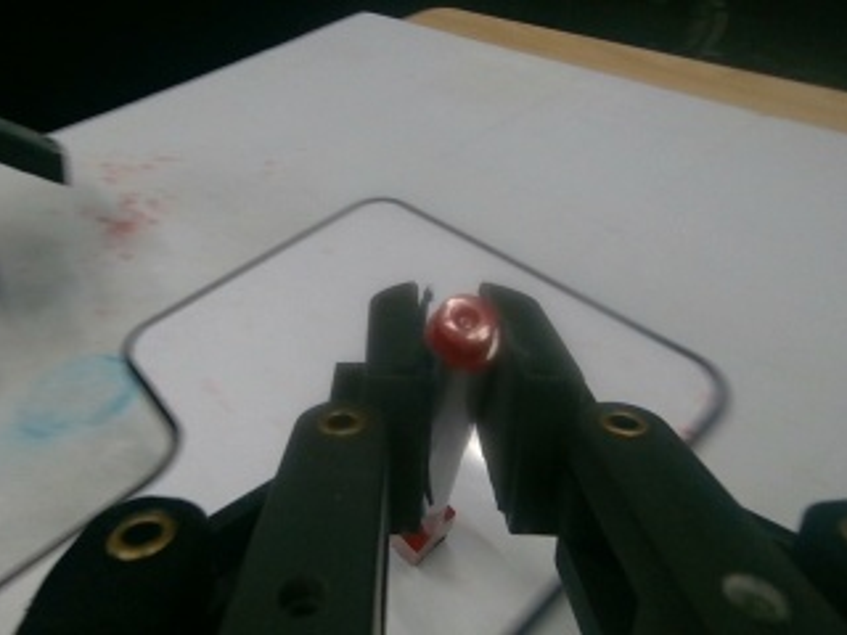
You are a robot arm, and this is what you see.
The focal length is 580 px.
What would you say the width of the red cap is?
about 1.1 cm
